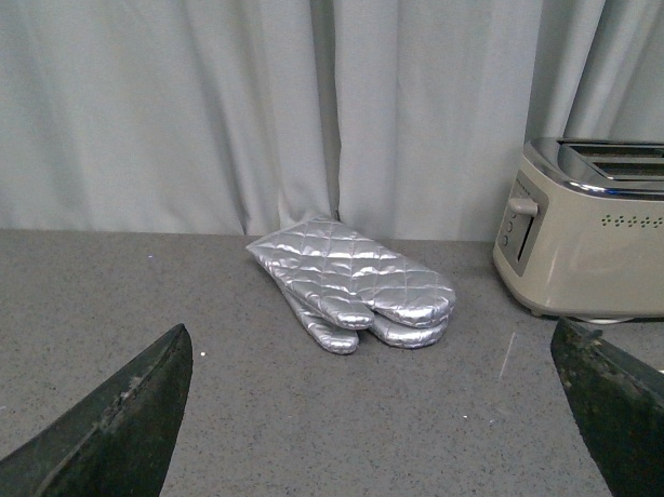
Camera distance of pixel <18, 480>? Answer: The depth is 57 mm.
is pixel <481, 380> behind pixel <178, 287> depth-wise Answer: no
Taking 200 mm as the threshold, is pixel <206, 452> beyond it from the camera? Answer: yes
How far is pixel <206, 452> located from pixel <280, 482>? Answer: Looks like 72 mm.
